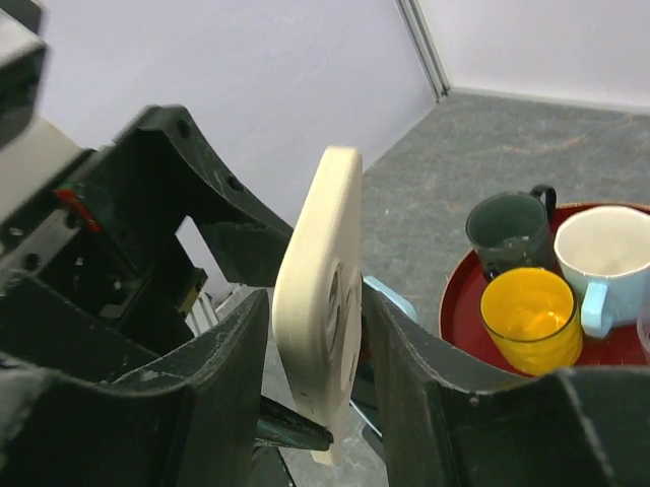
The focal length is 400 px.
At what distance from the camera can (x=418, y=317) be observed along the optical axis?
0.550 metres

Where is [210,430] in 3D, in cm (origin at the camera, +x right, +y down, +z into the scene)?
(-1.8, 3.1, 6.5)

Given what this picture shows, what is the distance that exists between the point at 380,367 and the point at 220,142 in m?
0.736

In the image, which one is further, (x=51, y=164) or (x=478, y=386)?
(x=51, y=164)

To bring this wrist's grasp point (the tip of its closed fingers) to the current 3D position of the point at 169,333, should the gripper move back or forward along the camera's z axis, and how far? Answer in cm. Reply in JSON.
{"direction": "forward", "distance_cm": 2.9}

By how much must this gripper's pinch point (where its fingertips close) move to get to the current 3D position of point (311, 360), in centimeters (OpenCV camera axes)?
(-0.1, 1.1, -4.0)

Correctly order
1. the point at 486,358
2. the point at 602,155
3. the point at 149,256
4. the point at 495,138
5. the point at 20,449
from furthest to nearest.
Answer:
the point at 495,138
the point at 602,155
the point at 486,358
the point at 149,256
the point at 20,449

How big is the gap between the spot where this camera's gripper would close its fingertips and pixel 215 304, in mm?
751

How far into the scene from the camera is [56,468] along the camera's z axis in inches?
1.30

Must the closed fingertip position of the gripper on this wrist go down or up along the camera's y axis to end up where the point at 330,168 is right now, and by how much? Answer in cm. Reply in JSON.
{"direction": "up", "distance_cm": 4.5}

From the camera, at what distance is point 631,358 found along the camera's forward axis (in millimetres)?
386

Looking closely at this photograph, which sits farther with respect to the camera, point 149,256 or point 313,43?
point 313,43

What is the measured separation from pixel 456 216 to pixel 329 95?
386 mm

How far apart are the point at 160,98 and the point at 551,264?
25.96 inches

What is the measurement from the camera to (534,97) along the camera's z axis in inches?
28.21

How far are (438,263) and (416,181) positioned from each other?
20.9 centimetres

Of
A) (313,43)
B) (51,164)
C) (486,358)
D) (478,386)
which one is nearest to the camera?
(478,386)

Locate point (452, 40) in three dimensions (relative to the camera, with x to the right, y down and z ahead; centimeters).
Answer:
(26.6, -42.1, 81.1)

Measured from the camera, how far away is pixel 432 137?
0.804 m

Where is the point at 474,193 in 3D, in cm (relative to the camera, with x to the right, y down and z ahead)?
(24.7, -8.3, 64.5)

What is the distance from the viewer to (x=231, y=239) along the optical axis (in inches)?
7.90

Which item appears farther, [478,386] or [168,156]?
[168,156]

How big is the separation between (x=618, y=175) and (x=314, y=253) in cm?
58.8

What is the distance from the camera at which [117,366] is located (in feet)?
0.404

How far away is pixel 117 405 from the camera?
4.1 cm

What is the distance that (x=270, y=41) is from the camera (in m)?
0.733

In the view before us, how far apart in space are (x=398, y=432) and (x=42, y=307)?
0.100 meters
